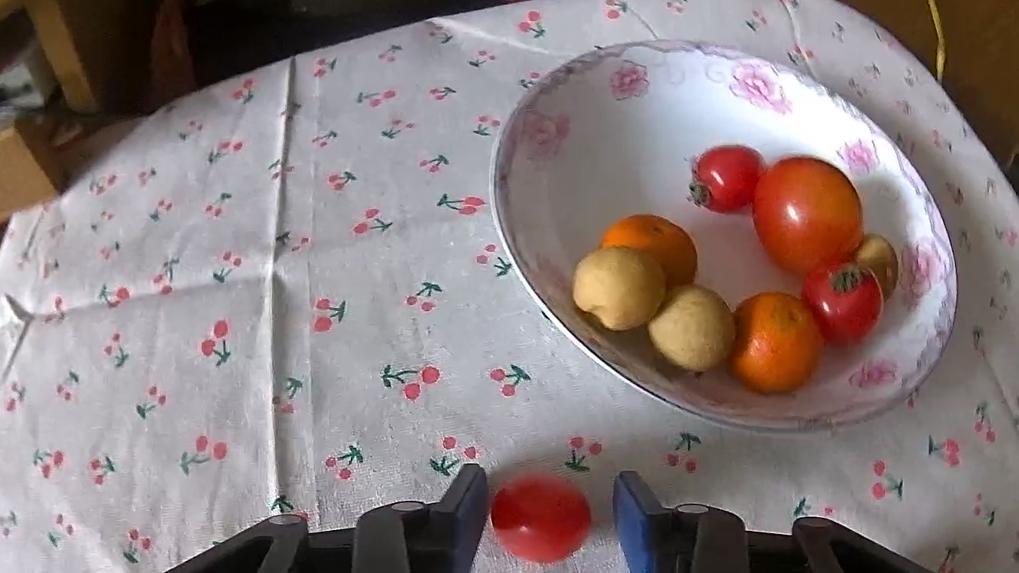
### Were this image turned on its side counterclockwise, would the small tan fruit located at (615, 282) be shown above or below the large tomato located at (804, 204)?
1) above
2) below
2)

### After a horizontal flip of the picture, which one should I tell a viewer is the leftmost, the large tomato located at (804, 204) or the small tan fruit located at (615, 282)?
1) the small tan fruit
2) the large tomato
2)

